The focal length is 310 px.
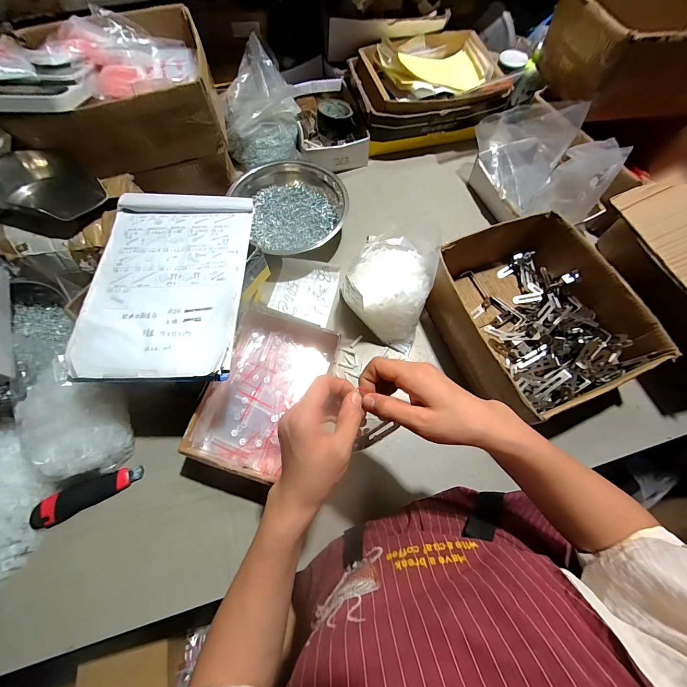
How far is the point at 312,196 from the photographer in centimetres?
70.5

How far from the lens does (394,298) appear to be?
0.514 meters

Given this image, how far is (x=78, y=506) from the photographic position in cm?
47.0

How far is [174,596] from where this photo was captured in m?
0.450

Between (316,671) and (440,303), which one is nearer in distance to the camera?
(316,671)

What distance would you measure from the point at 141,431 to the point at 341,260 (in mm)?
480

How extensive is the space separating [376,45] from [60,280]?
849 mm

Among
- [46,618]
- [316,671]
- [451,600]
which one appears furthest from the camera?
[46,618]

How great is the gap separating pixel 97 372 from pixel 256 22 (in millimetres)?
874

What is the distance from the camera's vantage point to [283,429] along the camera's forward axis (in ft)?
0.952

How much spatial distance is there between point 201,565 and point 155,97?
736 mm

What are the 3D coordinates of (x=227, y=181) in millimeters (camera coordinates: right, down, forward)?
(-254, -355, 677)

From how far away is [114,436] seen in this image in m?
0.481

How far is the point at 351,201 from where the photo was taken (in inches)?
28.34

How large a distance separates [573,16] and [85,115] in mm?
885

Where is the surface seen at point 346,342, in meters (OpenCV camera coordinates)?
(0.006, -0.002, 0.586)

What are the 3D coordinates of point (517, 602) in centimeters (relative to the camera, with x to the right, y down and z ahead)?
(12.2, 18.1, 21.6)

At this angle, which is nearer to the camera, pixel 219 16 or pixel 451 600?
pixel 451 600

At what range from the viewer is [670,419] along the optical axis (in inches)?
21.22

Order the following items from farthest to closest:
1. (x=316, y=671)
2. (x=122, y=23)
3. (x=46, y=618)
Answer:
(x=122, y=23) → (x=46, y=618) → (x=316, y=671)

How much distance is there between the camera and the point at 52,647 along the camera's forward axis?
0.414 metres

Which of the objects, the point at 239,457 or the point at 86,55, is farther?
the point at 86,55

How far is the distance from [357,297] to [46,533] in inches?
23.68
